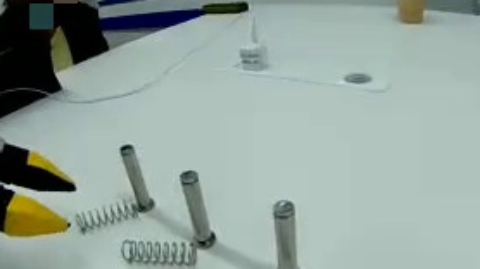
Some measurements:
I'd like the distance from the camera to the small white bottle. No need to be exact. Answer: Approximately 0.55 m
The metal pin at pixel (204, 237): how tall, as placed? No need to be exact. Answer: Approximately 0.06 m
